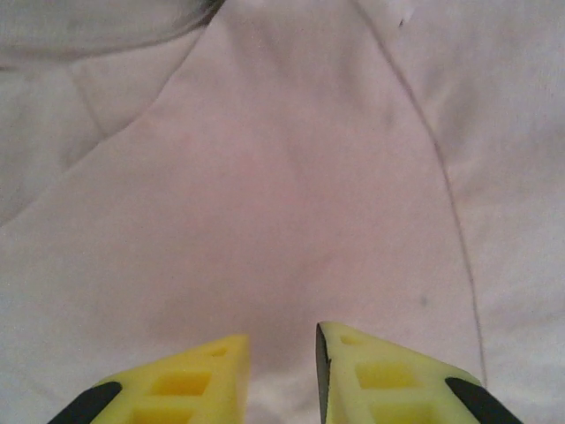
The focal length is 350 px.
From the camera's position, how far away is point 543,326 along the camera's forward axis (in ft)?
0.43

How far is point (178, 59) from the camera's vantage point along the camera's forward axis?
4.61 inches

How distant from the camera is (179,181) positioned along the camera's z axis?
119 mm

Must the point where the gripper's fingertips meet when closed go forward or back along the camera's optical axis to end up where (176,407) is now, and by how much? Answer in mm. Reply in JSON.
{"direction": "back", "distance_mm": 35}

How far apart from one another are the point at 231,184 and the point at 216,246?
22 mm

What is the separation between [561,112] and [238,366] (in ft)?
0.47

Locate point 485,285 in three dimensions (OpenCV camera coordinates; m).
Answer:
(0.077, 0.027, 0.129)

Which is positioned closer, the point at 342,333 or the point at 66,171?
the point at 342,333

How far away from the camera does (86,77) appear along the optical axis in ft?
0.38

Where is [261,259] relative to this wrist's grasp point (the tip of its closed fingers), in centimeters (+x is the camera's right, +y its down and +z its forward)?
(-0.7, -1.8, 2.9)

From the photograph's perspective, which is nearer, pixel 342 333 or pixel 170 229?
pixel 342 333

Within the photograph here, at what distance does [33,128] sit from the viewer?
115 millimetres

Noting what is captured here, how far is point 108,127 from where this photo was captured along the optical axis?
117 mm

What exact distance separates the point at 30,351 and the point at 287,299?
0.09 m

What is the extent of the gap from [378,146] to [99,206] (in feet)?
0.33

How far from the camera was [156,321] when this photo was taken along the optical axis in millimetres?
122

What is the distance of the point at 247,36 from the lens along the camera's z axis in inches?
4.65

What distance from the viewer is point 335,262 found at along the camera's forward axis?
125 mm

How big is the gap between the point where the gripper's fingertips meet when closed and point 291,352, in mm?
36

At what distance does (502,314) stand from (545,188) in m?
0.05

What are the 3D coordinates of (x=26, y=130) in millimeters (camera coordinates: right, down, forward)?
(-84, -28, 115)

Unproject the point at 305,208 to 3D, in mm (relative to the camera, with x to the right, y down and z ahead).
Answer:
(10, -1, 123)

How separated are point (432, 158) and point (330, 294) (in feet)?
0.20

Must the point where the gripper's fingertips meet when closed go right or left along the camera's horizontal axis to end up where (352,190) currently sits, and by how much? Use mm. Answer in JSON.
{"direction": "right", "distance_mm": 25}
